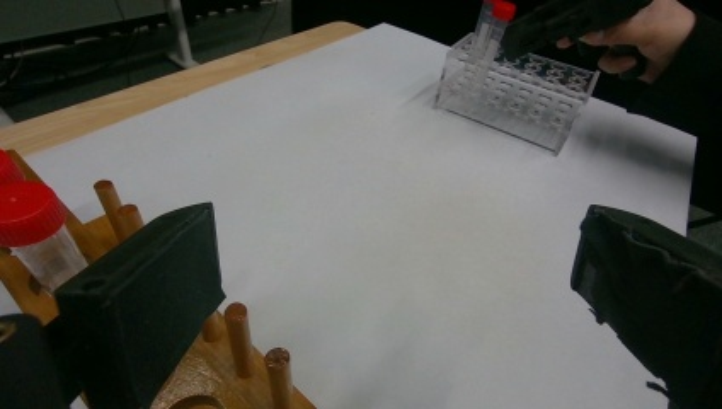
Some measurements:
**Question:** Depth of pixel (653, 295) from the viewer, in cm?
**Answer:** Pixel (653, 295) sits about 6.6 cm away.

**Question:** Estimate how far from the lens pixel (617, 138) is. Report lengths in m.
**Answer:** About 0.451 m from the camera.

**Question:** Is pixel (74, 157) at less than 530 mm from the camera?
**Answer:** Yep.

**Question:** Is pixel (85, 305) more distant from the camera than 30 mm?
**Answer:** Yep.

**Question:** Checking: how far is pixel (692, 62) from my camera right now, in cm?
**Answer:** Looks like 34.3 cm.

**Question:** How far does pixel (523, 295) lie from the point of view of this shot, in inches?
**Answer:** That's 10.6 in.

